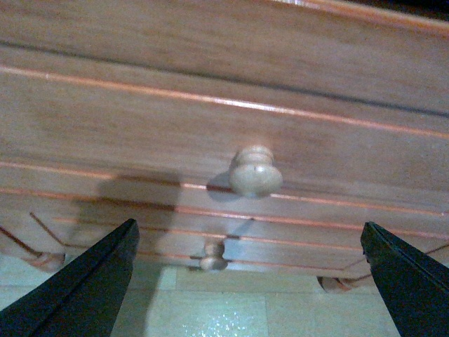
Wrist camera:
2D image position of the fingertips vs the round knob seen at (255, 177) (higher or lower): lower
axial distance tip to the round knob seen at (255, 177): 25 millimeters
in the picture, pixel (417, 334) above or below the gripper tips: below
